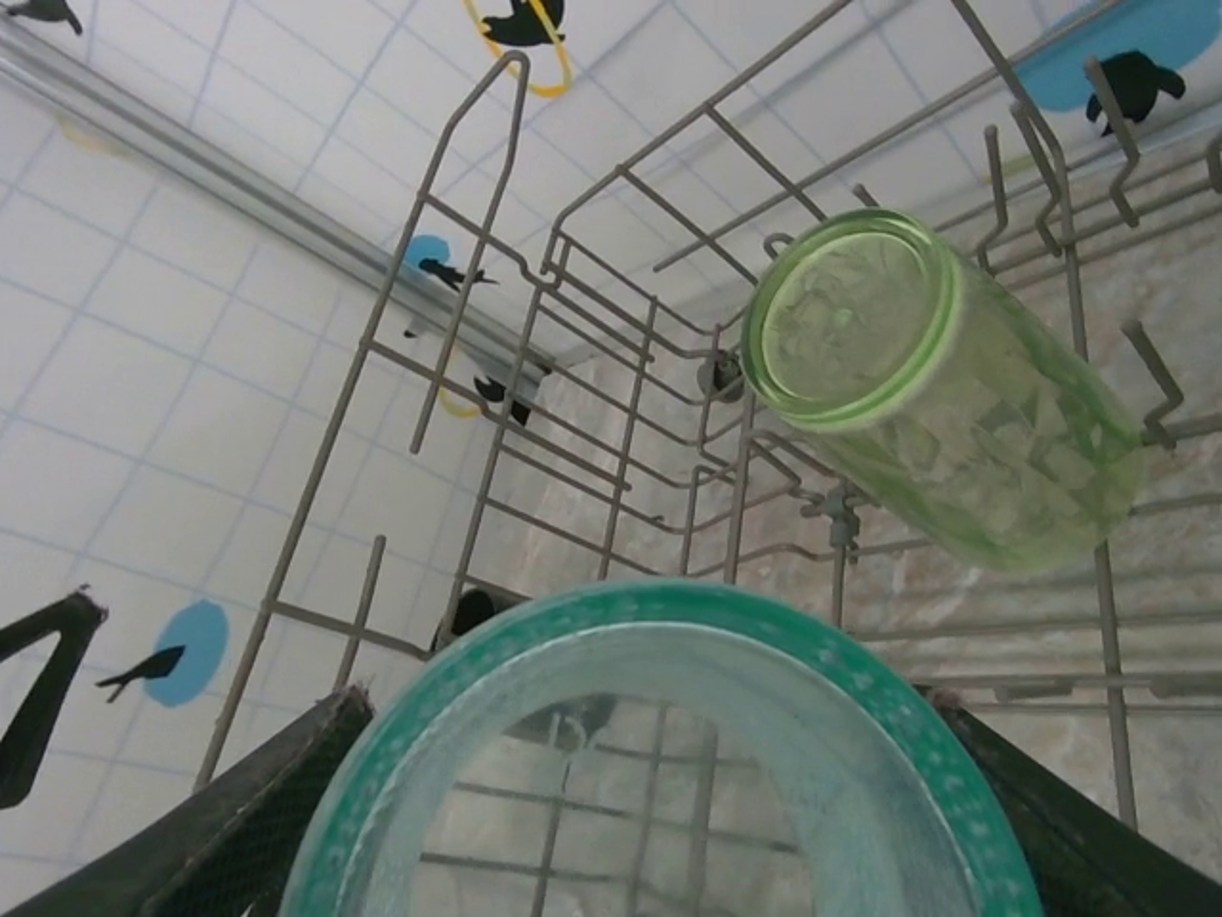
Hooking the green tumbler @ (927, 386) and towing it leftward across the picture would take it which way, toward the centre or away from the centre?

toward the centre

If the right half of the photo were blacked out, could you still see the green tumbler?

no

